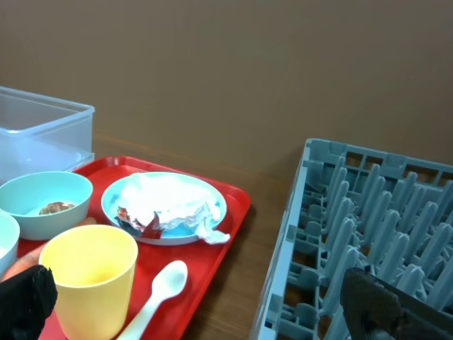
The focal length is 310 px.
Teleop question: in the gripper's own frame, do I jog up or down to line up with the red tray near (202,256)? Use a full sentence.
In the gripper's own frame, pointing straight at the red tray near (202,256) requires the gripper to move down.

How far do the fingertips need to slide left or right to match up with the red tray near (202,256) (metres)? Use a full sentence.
I need to move sideways to line up with the red tray, and the move is 0.007 meters right.

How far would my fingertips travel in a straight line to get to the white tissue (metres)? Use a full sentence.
The white tissue is located 0.299 meters from the end effector's fingertips.

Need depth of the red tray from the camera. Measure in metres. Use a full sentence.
Seen from the camera, the red tray lies at a depth of 0.383 meters.

